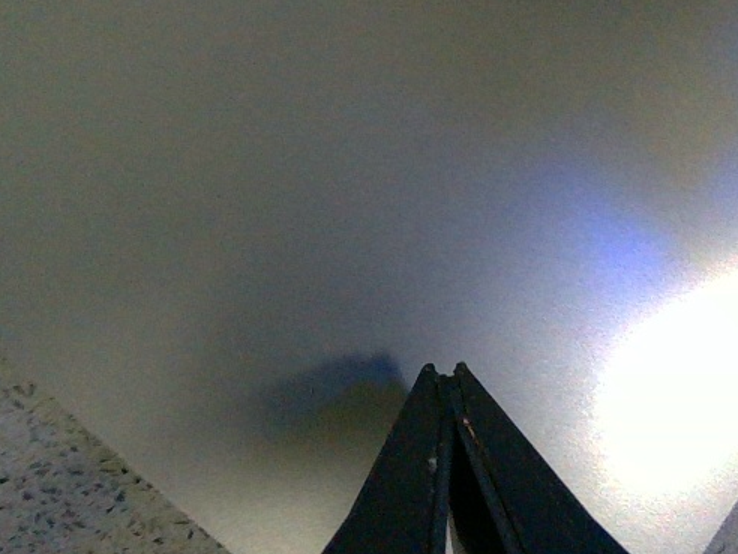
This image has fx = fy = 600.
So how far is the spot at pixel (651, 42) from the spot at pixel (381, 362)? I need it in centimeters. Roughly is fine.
9
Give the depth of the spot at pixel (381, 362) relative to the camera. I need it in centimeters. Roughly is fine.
12
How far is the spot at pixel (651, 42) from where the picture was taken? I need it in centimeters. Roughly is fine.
12
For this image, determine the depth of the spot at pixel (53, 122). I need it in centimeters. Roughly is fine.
12
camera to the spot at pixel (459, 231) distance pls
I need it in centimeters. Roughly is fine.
12
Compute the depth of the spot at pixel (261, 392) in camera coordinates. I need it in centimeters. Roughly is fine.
12
